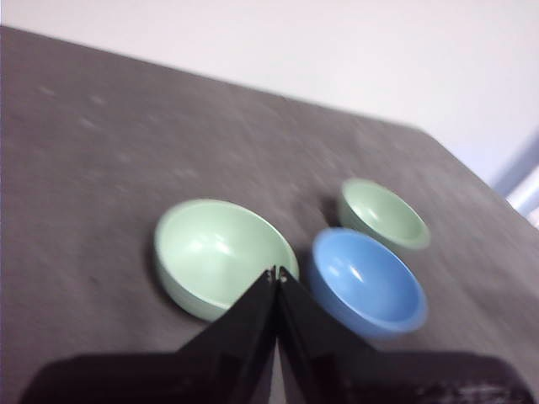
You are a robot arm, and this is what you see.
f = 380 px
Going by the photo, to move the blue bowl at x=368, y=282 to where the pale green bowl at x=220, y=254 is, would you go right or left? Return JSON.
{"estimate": "left"}
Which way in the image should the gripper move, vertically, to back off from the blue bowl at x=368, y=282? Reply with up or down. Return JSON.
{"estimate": "up"}
